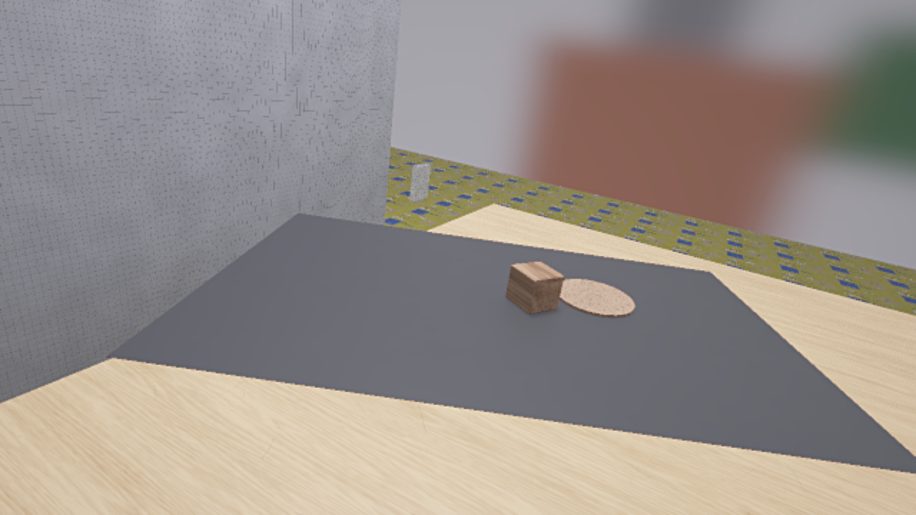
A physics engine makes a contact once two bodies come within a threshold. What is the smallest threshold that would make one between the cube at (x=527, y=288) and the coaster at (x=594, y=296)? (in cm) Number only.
2.1

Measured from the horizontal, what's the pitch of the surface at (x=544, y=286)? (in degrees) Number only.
89

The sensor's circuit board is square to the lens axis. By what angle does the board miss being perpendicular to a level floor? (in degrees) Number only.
21

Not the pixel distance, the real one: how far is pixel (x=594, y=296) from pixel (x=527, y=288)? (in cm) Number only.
11.6

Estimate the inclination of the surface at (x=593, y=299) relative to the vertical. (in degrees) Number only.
90

